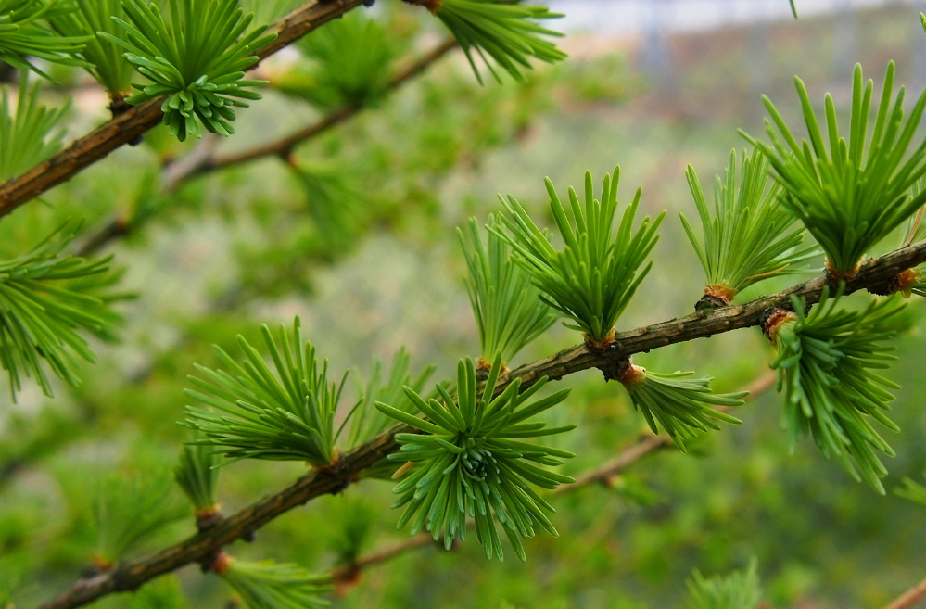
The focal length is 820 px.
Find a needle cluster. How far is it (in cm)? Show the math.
Pixel: (838, 380)
Edges: (825, 289), (855, 478)
Size in the image = sqrt((855 - 825)^2 + (478 - 289)^2) = 191 px
True size ≈ 3.3 cm
Depth = focal length * true size / size in the image = 820 * 3.3 / 191 = 14.2 cm
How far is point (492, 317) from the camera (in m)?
0.174
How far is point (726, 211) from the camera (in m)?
0.165
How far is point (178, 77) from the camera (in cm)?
15.7
